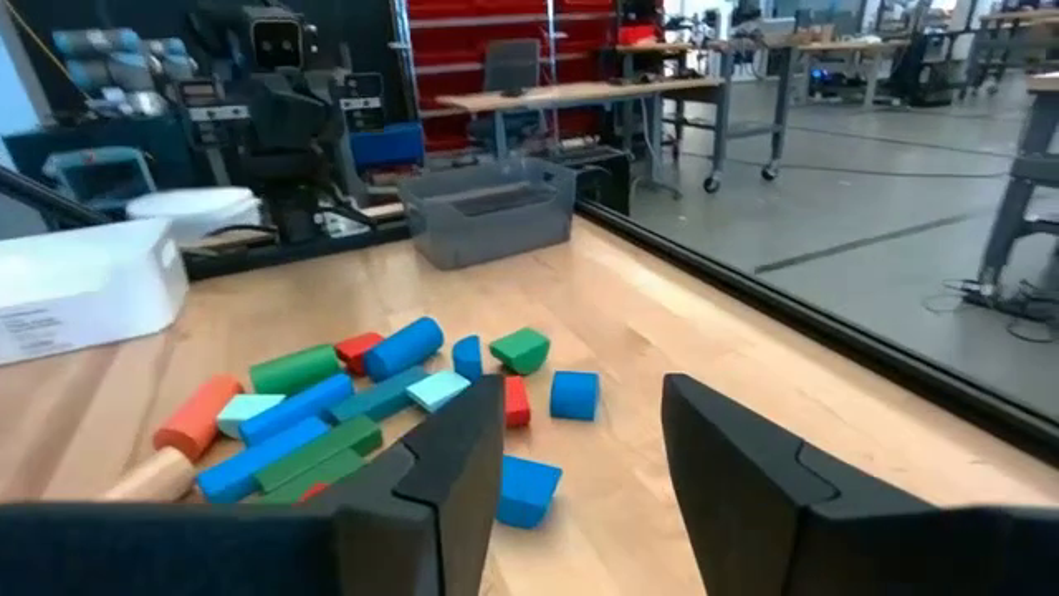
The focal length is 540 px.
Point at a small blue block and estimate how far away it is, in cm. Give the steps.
Pixel: (575, 386)
Edges: (552, 394), (598, 397)
Span in the image = sqrt((598 - 552)^2 + (397 - 394)^2) = 46 px
Physical span ≈ 3.1 cm
Distance from the camera = focal length * physical span / span in the image = 540 * 3.1 / 46 = 36.4 cm
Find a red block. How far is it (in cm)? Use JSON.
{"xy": [517, 404], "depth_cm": 34.4}
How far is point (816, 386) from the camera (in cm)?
37.2
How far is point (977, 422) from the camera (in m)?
0.326
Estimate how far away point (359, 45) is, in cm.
394.2
